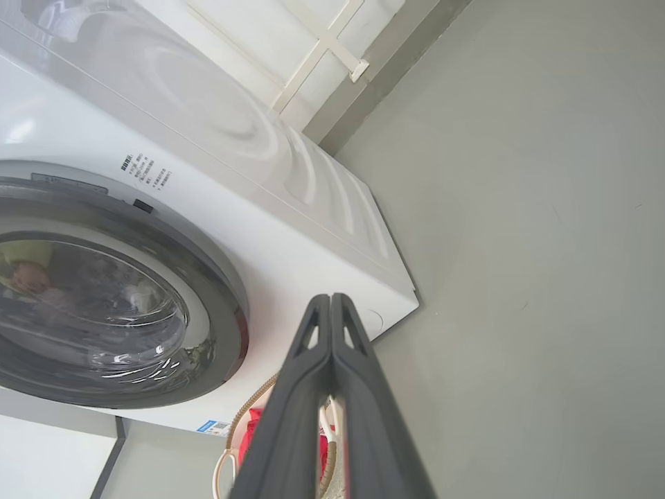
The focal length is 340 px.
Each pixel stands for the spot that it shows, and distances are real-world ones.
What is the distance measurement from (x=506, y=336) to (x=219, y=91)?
550mm

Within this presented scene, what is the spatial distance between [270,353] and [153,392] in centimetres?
20.5

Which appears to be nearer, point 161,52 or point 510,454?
point 510,454

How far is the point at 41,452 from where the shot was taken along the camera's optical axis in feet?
4.02

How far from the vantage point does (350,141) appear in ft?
3.35

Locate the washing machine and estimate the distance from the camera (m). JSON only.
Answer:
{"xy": [265, 160], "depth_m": 0.492}

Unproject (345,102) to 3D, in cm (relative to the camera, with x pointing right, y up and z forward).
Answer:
(3.8, 42.2, 97.3)

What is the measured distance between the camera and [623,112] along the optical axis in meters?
0.44

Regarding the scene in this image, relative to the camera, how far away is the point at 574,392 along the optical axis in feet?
1.14

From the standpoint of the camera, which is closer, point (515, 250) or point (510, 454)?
point (510, 454)

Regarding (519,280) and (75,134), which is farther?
(519,280)

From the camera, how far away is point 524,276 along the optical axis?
44.7 cm

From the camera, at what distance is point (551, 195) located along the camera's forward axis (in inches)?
18.51

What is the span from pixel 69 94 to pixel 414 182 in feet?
1.93

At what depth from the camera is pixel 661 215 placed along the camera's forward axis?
35.7 cm

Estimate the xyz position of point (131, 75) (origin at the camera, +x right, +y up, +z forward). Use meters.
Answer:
(-0.234, 0.203, 0.382)

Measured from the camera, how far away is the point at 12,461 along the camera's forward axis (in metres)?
1.18

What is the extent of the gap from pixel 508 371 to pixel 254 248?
33.9cm
